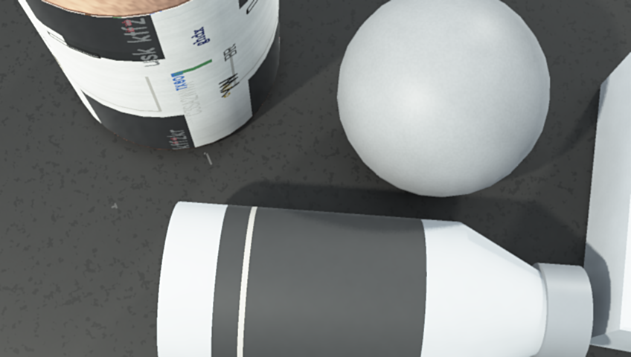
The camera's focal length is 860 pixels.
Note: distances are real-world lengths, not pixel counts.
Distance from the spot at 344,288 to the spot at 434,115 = 5.5 cm
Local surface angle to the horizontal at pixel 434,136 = 50 deg
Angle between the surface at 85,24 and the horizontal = 90 deg
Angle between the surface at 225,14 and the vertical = 0 deg
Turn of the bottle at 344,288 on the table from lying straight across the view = 4 deg
